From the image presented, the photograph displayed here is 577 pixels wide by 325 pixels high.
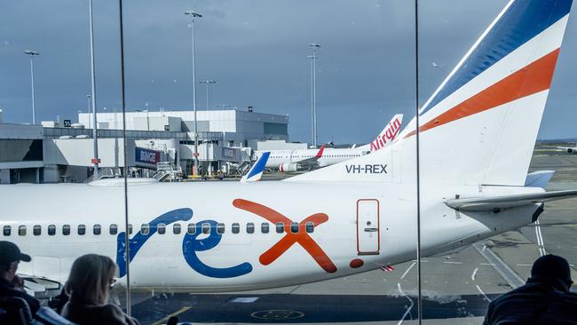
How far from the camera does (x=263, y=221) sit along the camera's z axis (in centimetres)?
1537

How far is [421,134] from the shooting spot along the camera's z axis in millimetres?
15461

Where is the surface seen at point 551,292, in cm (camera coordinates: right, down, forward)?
(228, 113, 555)

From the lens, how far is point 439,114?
1522cm

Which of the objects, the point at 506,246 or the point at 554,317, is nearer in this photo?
the point at 554,317

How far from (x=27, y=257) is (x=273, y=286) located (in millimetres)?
9485

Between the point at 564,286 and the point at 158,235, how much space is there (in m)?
11.2

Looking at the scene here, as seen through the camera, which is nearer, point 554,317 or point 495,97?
point 554,317

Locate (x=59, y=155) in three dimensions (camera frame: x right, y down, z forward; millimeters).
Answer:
(-14750, -430, 41344)

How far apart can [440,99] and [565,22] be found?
3.13m

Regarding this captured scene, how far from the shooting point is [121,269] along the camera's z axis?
15.6 m

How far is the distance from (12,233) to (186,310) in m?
4.86

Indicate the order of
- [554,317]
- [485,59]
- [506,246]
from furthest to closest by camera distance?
[506,246] > [485,59] > [554,317]

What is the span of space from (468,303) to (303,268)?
549cm

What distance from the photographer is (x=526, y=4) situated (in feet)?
46.6

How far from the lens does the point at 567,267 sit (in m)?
6.05

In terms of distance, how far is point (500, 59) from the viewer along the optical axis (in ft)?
47.8

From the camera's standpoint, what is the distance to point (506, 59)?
14539mm

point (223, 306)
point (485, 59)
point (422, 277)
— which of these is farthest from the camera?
point (422, 277)

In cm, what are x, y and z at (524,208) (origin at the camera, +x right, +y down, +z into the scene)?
(541, 105, 1470)

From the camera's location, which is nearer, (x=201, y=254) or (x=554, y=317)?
(x=554, y=317)

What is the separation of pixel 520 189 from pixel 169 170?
3516 centimetres

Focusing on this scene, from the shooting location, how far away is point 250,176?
3038 centimetres
